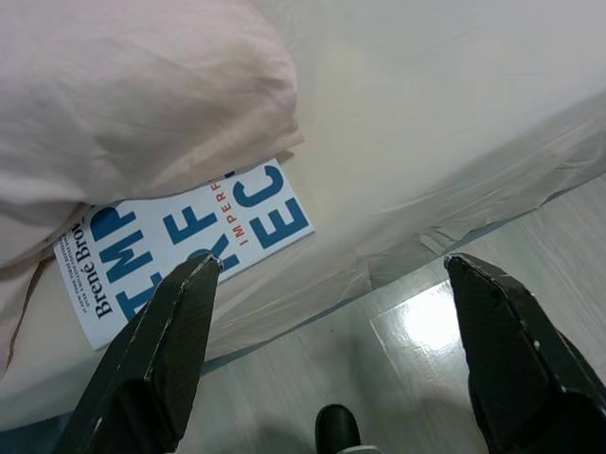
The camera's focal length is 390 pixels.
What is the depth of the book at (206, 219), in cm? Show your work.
Real span ≈ 21.1 cm
Endpoints: (69, 293), (286, 177)
Span in pixels = √((286 − 69)² + (293 − 177)²) = 246 px
Depth = focal length × real span ÷ span in pixels = 390 × 21.1 ÷ 246 = 33.5 cm
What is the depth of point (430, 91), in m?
0.367
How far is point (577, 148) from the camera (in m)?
0.416
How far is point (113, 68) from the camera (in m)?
0.253
